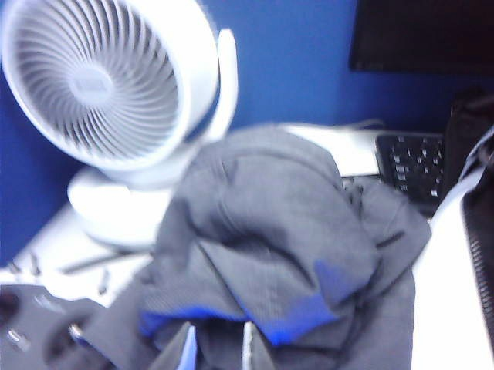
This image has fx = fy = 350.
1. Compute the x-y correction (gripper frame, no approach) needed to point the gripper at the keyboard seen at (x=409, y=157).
Right: 20.5 centimetres; down: 10.7 centimetres
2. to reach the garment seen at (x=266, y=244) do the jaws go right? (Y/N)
Y
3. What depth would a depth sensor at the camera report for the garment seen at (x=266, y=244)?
22.6 centimetres
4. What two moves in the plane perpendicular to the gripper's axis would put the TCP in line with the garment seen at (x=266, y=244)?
Right: 1.7 centimetres; down: 6.3 centimetres
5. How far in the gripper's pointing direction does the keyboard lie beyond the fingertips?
34.8 centimetres
